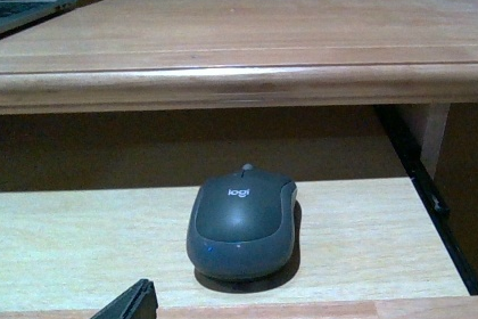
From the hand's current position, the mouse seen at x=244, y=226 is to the left.
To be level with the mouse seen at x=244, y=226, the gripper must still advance 4.4in.
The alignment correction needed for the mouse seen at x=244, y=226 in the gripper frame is 1.4in to the left and 2.2in down.
